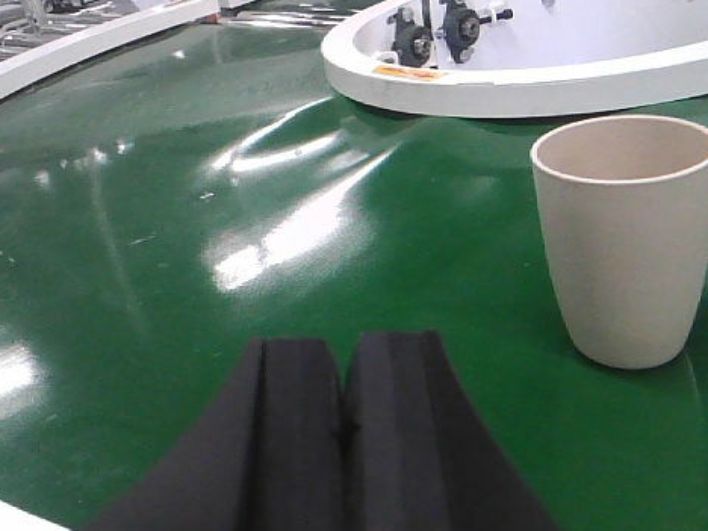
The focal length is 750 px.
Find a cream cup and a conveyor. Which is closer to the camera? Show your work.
Cream cup: at (625, 242), depth ≈ 30.7 cm
Conveyor: at (177, 220), depth ≈ 59.2 cm
Compare the depths: 30.7 < 59.2
Answer: cream cup
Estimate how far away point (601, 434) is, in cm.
31.4
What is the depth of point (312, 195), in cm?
59.0
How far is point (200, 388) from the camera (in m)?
0.391
